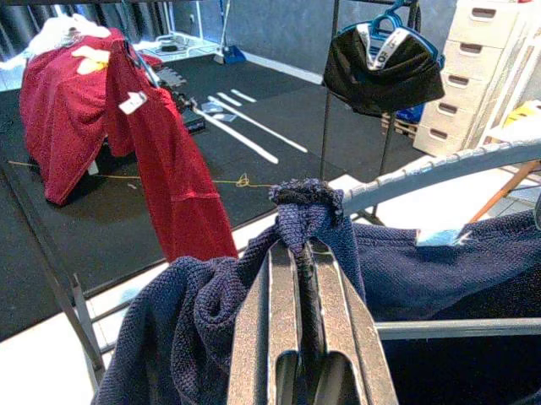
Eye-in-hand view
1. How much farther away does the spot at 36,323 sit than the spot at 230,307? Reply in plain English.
Something like 95.8 centimeters.
